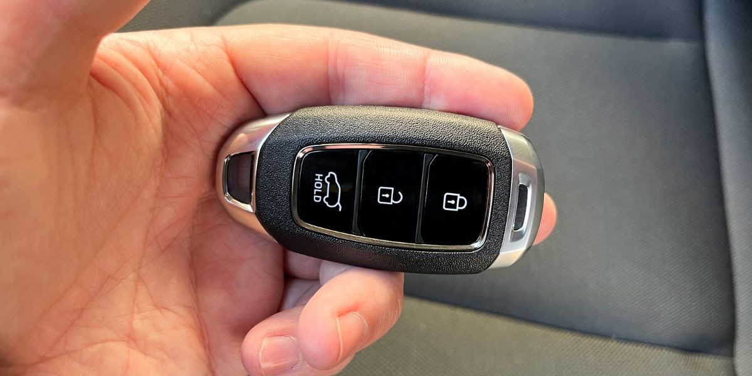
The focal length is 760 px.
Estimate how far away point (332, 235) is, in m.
0.190
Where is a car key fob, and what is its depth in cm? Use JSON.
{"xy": [386, 187], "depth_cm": 18.6}
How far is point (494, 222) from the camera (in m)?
0.187
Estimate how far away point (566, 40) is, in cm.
25.1
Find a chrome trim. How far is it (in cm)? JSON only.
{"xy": [390, 242], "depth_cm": 18.8}
